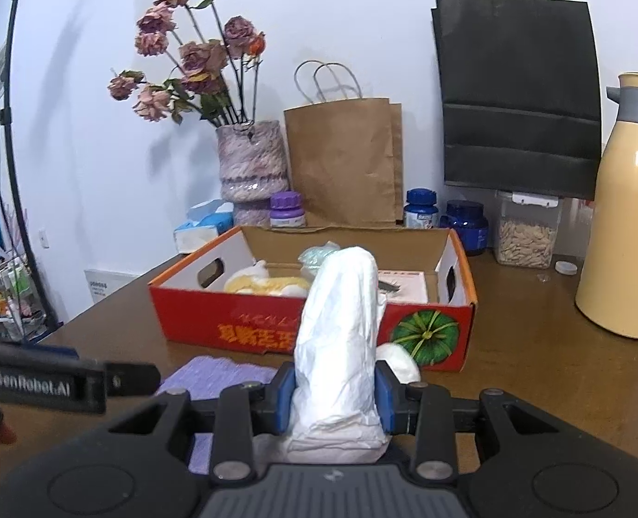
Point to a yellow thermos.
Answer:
(634,231)

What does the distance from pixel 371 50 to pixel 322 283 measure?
0.581 meters

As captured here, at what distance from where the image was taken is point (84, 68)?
2.653 ft

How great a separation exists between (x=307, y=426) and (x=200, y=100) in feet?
2.104

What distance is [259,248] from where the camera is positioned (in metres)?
0.547

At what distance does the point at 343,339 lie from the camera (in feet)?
0.397

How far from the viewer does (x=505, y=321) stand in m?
0.352

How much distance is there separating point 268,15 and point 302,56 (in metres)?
0.133

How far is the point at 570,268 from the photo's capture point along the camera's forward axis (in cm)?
45.4

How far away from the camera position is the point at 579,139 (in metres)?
0.378

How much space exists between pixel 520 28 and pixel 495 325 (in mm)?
437

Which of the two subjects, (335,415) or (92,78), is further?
(92,78)

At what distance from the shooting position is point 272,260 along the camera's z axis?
21.61 inches

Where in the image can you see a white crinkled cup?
(340, 351)

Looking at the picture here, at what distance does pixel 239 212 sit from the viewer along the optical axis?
25.51 inches

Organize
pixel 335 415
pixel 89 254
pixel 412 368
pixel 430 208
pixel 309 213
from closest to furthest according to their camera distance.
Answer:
pixel 335 415 → pixel 412 368 → pixel 430 208 → pixel 309 213 → pixel 89 254

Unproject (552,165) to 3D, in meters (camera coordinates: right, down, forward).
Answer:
(0.340, -0.146, 0.410)

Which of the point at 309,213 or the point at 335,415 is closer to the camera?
the point at 335,415

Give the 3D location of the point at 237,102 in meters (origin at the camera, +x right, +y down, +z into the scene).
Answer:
(-0.164, -0.315, 0.626)
